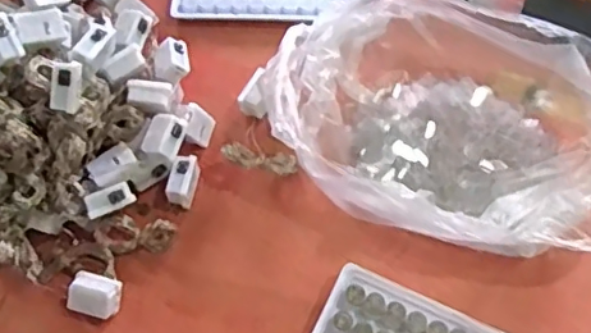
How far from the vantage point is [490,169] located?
41.8 cm

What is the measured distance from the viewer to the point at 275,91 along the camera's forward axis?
39.4cm

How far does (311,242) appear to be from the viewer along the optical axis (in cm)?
41.7

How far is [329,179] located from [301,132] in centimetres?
3.0

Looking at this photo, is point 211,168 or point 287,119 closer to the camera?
point 287,119

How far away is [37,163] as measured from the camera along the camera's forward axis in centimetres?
40.4

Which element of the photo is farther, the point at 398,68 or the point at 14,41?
the point at 398,68

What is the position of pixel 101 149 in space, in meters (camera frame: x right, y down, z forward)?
(-0.116, -0.010, 0.422)

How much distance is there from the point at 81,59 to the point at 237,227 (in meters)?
0.132

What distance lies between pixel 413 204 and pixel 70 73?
19.5 centimetres

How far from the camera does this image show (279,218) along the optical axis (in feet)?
1.392

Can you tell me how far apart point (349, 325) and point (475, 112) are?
15.6cm

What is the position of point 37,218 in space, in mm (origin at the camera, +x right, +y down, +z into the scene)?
(-147, 29, 406)

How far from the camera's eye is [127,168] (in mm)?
413

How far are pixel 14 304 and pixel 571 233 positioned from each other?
308 millimetres

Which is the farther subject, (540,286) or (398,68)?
(398,68)

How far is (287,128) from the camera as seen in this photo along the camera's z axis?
38.3 cm

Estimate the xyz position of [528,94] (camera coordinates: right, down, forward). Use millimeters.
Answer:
(148, -46, 451)

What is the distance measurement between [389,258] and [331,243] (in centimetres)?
3.4

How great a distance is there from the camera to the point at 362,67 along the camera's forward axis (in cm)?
45.3

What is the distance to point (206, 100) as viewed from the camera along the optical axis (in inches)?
17.91
